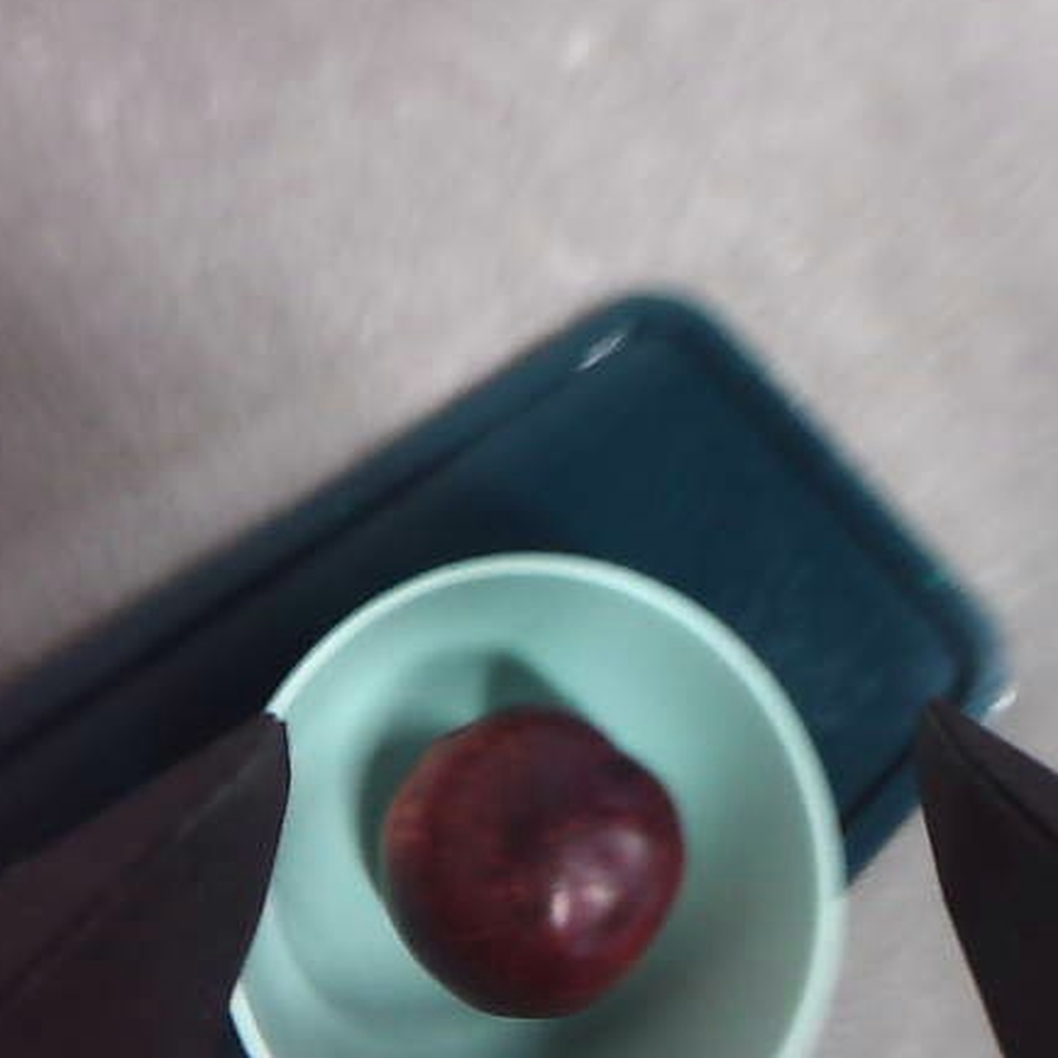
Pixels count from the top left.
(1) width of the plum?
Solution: Approximately 2.4 in.
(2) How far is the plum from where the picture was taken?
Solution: Around 8.5 in.
